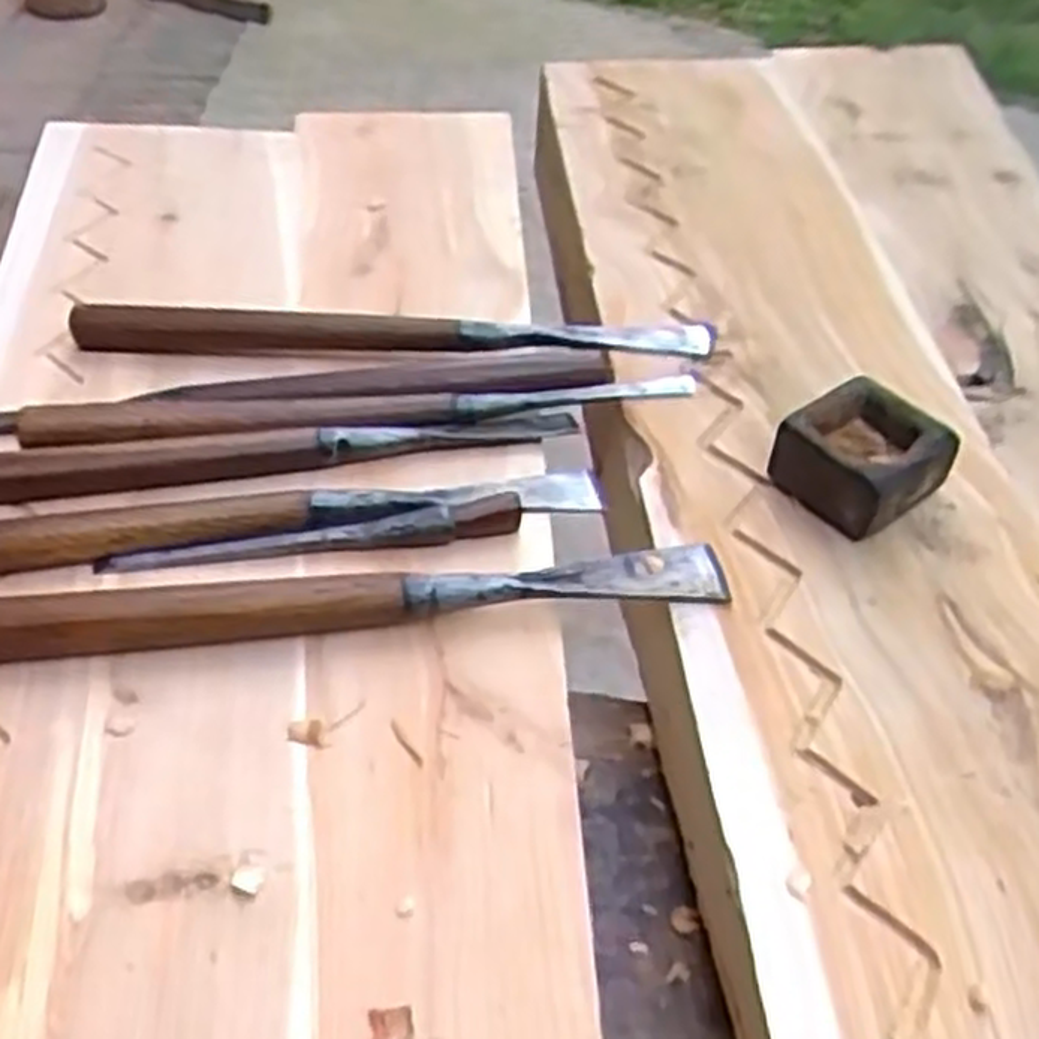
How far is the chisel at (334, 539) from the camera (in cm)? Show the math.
Edges: (102, 573), (521, 505)
Real span ≈ 14.7 cm
Span in pixels = sqrt((521 - 102)^2 + (573 - 505)^2) = 424 px
Focal length ≈ 1100 px
Distance = focal length * real span / span in pixels = 1100 * 14.7 / 424 = 38.1 cm
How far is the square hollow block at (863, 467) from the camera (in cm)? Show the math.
Edges: (795, 410), (923, 499)
Real span ≈ 5.6 cm
Span in pixels = sqrt((923 - 795)^2 + (499 - 410)^2) = 156 px
Distance = focal length * real span / span in pixels = 1100 * 5.6 / 156 = 39.5 cm
